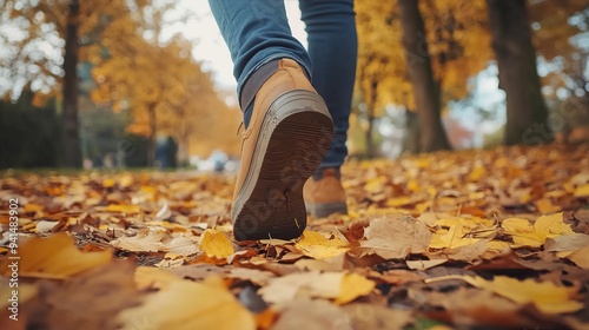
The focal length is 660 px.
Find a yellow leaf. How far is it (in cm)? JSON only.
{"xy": [525, 292], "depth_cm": 66.5}
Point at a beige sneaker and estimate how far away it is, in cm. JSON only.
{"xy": [280, 156], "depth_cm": 91.9}
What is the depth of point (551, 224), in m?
0.969
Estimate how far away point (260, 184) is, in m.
0.940
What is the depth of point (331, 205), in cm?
132.0
